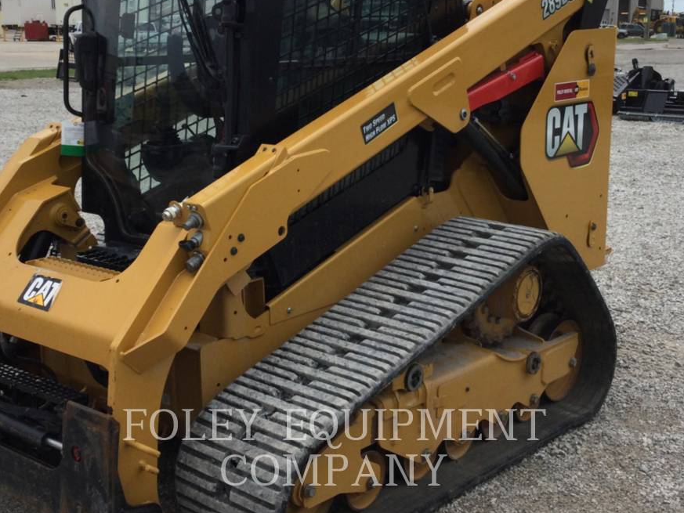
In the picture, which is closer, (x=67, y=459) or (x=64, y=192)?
(x=67, y=459)

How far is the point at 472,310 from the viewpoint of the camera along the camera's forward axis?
13.3ft

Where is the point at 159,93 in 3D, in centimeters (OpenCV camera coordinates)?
(-76, -68, 412)

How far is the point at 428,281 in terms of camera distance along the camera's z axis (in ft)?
13.4

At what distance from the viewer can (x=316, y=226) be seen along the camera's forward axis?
161 inches

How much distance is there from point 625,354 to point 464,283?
2.25m

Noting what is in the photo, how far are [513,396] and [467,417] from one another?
1.24 feet

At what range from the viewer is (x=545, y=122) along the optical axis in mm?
4836

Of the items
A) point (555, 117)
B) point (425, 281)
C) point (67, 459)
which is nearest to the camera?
point (67, 459)

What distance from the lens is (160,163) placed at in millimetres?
4181

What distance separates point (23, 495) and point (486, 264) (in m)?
2.02

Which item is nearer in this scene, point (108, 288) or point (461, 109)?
point (108, 288)

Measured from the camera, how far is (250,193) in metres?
3.48

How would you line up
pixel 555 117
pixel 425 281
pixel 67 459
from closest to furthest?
pixel 67 459
pixel 425 281
pixel 555 117

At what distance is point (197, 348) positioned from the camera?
11.9 feet

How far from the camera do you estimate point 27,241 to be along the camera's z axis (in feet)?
14.1

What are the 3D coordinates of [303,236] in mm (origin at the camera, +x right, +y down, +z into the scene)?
(-156, -83, 4039)

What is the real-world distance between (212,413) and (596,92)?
2760 millimetres

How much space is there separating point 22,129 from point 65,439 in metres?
12.0

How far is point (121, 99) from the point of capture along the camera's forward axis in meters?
4.25

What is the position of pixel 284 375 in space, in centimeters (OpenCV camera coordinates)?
(-21, 44, 366)

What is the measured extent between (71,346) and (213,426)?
1.90 ft

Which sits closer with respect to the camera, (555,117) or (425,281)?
(425,281)
